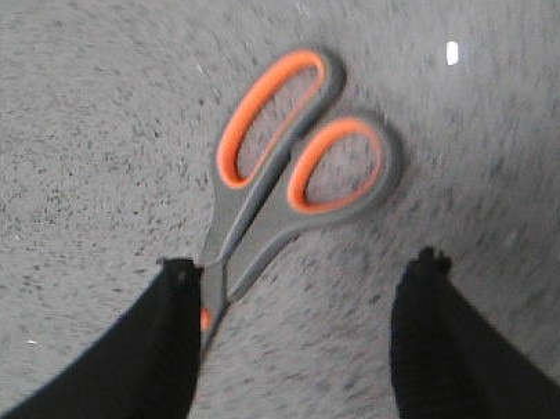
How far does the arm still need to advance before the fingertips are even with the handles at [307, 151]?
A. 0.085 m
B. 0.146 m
B. 0.146 m
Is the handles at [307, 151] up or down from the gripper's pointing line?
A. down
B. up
A. down
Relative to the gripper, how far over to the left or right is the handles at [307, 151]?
0.006 m to the right
